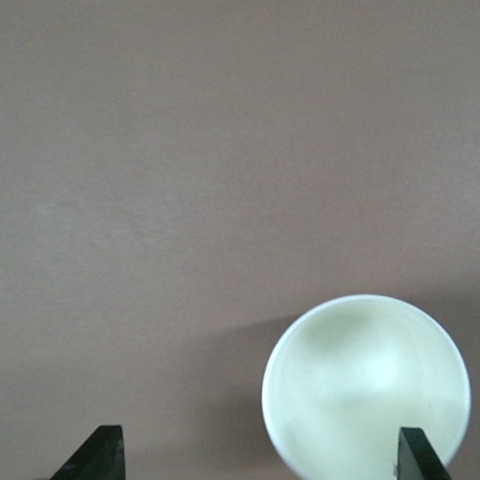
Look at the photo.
1. Is the white cup seen at (x=365, y=367) beyond where the jaws end up after a 5 cm advance along their pointing direction? True or false?
True.
2. right of the claw: the white cup seen at (x=365, y=367)? True or false?
True.
